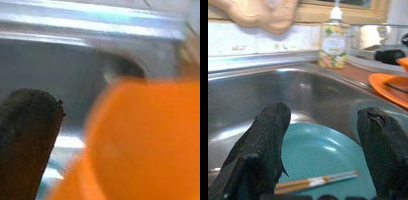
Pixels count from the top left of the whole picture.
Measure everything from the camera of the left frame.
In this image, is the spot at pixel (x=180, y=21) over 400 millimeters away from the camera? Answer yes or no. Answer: yes
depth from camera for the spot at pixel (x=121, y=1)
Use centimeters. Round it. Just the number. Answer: 59
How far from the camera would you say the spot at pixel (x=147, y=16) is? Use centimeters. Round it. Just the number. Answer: 57
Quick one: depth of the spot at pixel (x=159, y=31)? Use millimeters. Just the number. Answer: 553
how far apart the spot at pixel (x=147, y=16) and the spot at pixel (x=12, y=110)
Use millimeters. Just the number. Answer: 508
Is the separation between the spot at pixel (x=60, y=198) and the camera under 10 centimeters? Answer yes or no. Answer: no
